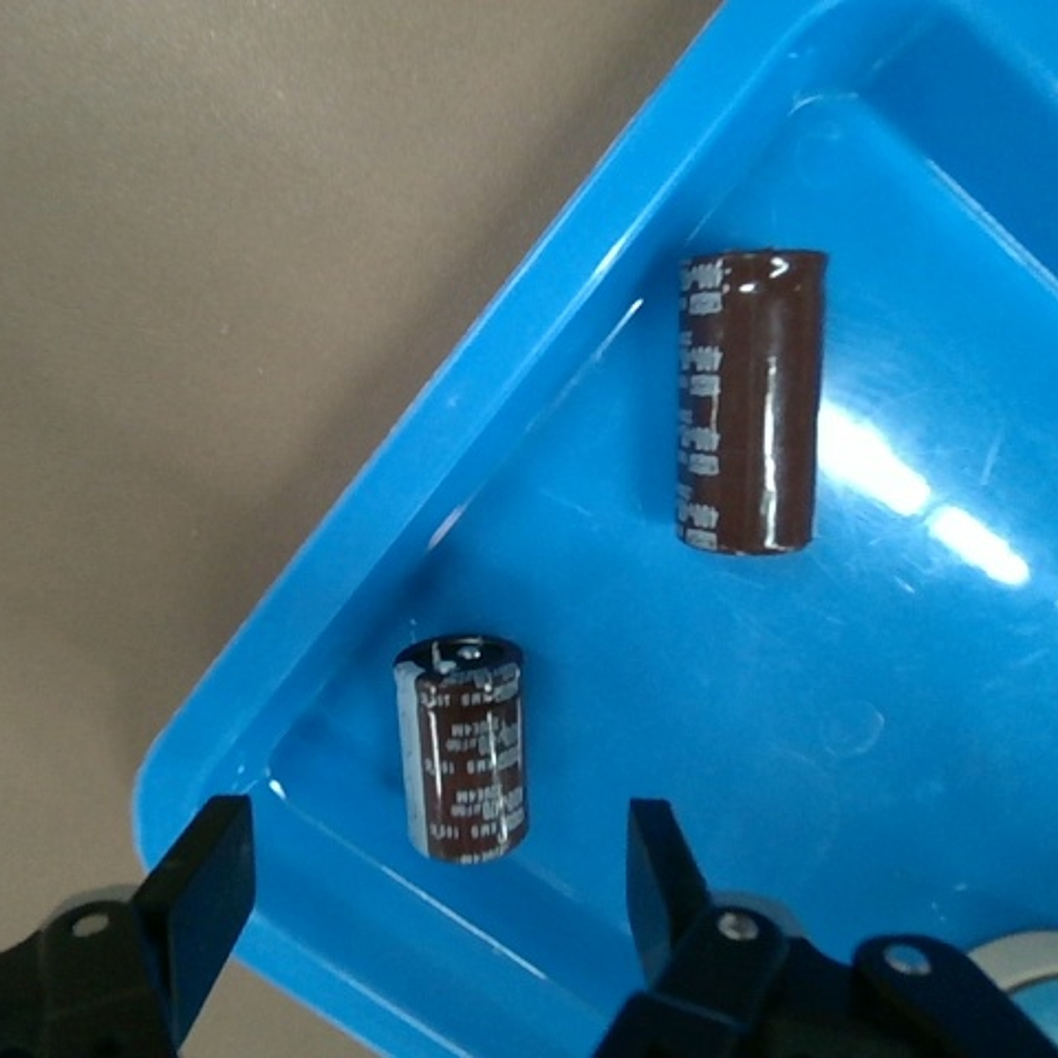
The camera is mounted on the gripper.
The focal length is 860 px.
- The dark brown capacitor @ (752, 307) lands on which side, left or right, if the image is flipped top-to-bottom?
- right
- If I push the blue tray @ (913, 721) from its right side, will it move away from the centre or toward the centre of the photo?
- toward the centre
- Starting from the middle of the photo, should the arm slide right or left to touch the dark brown capacitor?
- right
